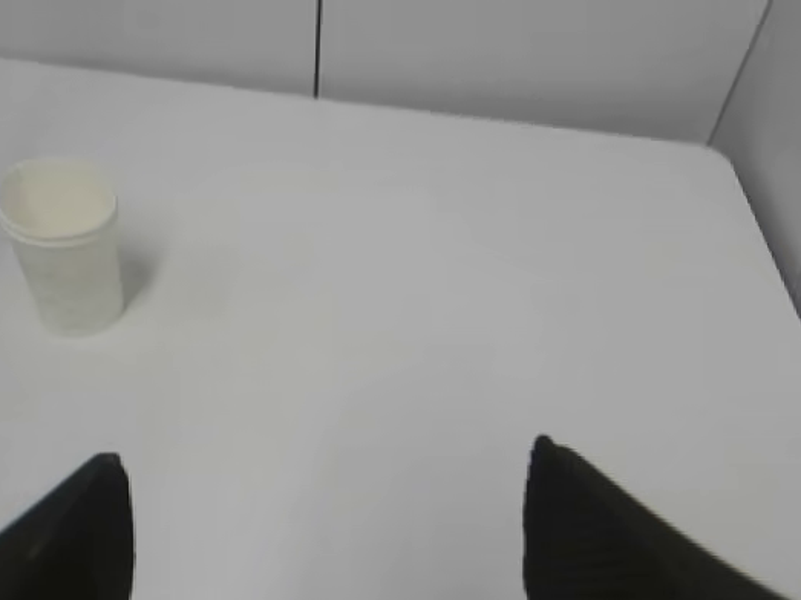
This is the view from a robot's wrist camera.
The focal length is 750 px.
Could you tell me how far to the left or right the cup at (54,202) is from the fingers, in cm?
left 16.4

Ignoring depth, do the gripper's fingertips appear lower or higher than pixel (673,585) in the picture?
Higher.

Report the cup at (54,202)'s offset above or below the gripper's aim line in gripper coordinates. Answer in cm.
down 4.4

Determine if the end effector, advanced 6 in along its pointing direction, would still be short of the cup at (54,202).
Yes.

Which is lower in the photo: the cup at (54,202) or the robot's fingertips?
The robot's fingertips.

